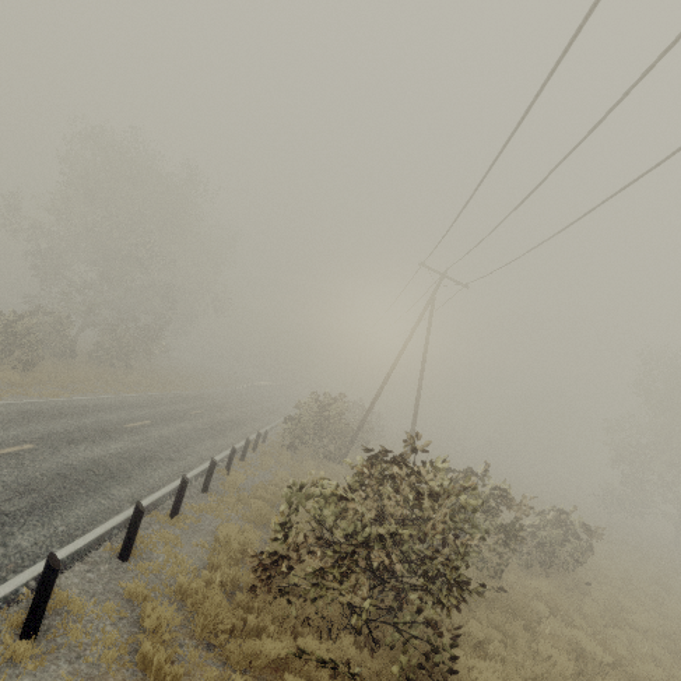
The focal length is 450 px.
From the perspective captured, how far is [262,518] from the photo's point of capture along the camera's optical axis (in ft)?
38.8

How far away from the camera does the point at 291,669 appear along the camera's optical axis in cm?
691

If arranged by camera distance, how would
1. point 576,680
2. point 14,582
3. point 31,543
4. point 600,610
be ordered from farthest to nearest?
point 600,610 → point 576,680 → point 31,543 → point 14,582

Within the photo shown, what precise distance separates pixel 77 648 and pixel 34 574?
1568 millimetres

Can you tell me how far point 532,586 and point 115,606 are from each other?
1217 cm

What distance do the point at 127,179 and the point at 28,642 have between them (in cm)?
3242

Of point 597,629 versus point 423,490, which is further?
point 597,629

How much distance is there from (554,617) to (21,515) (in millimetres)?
13319

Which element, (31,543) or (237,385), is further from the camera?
(237,385)

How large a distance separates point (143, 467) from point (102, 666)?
7744 mm

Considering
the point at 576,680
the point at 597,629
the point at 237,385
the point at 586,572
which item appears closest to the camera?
the point at 576,680

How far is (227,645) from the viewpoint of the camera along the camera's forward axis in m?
6.47

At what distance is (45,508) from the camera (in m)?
8.40

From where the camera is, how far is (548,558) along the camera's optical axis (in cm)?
1673

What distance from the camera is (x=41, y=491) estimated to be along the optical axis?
29.4 ft

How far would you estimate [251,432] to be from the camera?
24.6m

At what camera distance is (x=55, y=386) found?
20.2 m

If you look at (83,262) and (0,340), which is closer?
(0,340)

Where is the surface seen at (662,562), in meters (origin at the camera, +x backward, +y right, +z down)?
(-25.50, 16.83, 11.75)
